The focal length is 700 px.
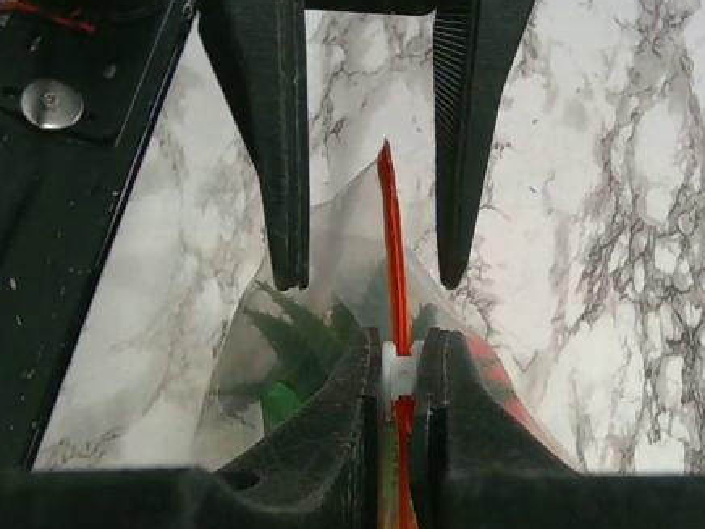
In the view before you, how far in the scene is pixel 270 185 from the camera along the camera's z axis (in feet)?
0.45

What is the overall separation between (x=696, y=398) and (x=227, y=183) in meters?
0.34

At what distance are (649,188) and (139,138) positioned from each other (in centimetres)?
35.6

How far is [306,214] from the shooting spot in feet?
0.47

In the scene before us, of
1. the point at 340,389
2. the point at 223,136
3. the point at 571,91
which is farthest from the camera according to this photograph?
the point at 571,91

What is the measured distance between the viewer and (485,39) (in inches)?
5.14

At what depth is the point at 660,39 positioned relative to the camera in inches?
22.08

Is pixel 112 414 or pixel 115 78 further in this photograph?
pixel 115 78

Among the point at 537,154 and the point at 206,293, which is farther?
the point at 537,154

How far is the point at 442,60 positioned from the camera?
0.16m

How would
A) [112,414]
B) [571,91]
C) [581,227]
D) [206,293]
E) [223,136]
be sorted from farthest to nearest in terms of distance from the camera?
[571,91], [581,227], [223,136], [206,293], [112,414]

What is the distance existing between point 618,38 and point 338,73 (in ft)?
0.82

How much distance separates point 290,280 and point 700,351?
0.42 meters

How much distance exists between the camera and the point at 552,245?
0.47 m

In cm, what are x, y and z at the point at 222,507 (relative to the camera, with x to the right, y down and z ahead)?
(-0.6, 1.2, 3.5)

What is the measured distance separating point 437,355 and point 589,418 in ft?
1.15

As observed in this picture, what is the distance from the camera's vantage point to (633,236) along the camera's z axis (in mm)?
489

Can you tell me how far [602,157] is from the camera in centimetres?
50.2

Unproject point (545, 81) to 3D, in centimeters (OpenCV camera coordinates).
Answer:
(14.4, -13.7, 50.8)

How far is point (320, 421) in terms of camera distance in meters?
0.09

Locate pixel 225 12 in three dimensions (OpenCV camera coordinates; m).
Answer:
(-0.022, -0.045, 0.127)

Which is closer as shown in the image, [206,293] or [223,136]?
[206,293]

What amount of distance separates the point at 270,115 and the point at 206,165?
0.29 m
